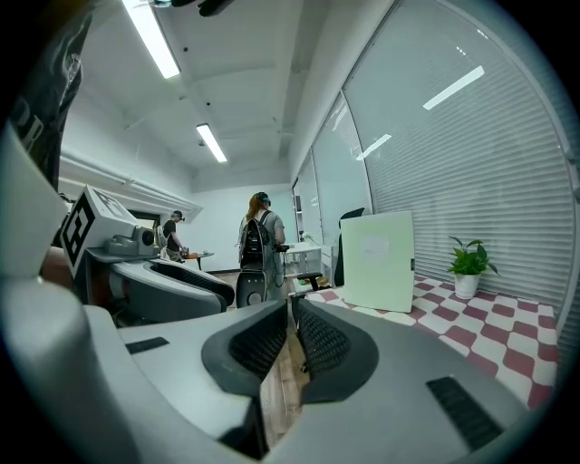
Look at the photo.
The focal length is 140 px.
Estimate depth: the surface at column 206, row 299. 8.2 cm
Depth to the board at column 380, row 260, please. 38.8 cm
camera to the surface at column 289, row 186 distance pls 411.2 cm
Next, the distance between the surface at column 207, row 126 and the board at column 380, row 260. 278.9 cm
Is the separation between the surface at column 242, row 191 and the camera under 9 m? yes
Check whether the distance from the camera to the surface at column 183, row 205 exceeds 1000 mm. yes
